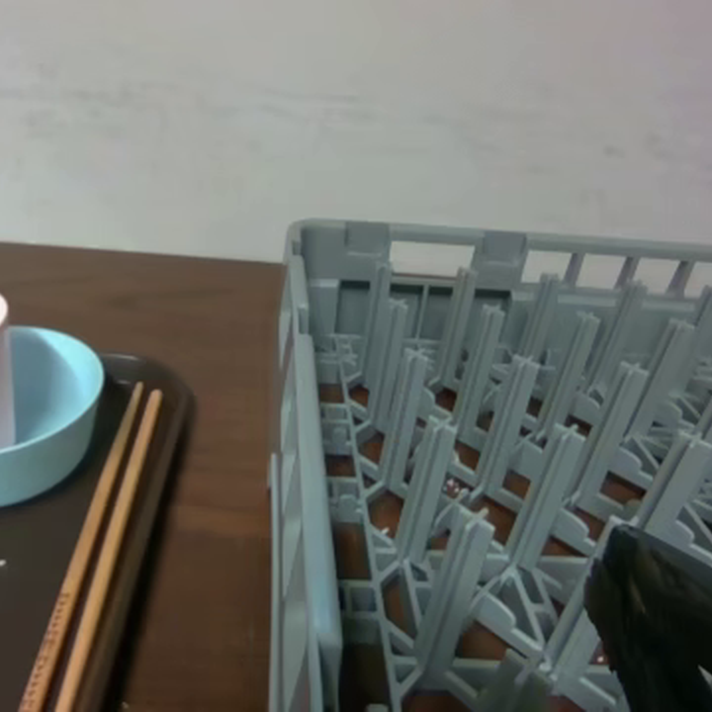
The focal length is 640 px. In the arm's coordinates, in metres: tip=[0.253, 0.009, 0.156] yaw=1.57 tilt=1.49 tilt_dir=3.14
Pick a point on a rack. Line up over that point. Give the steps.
Rack: at (570, 475)
Going straight down, the gripper lands: below the picture
Offset right in the picture ≈ 0.130 m
Offset up in the picture ≈ 0.143 m
Picture right, in the arm's axes = (cos(yaw), sin(yaw)) = (cos(1.57), sin(1.57)) = (0.001, 1.000)
Picture up, in the arm's axes = (-sin(yaw), cos(yaw)) = (-1.000, 0.001)
Move = offset right × picture right + offset up × picture up = 0.130 × (0.001, 1.000) + 0.143 × (-1.000, 0.001) = (-0.143, 0.130) m
New position = tip + move = (0.253, 0.009) + (-0.143, 0.130) = (0.110, 0.139) m
Distance to move = √((-0.143)² + 0.130²) = 0.193 m
Already lined up (within 0.02 m)? 0.193 ≥ 0.02, so no
